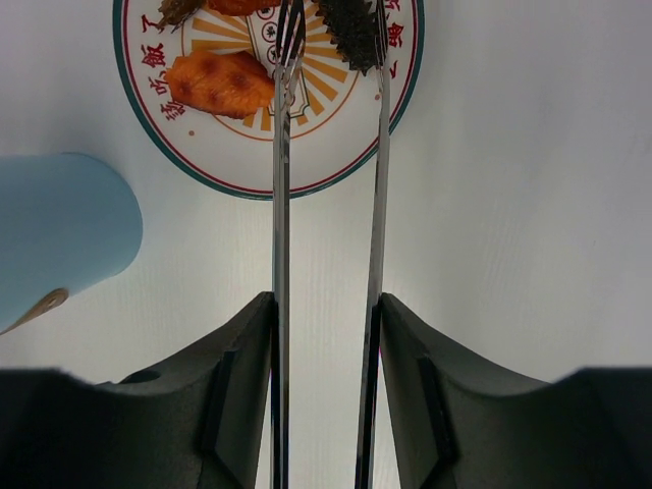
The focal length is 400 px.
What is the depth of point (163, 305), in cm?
33.3
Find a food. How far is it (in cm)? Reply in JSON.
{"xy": [229, 86], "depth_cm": 25.5}
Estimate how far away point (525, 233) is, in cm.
27.6
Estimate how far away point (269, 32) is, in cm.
26.0
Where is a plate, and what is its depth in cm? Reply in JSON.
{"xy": [222, 152], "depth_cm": 27.9}
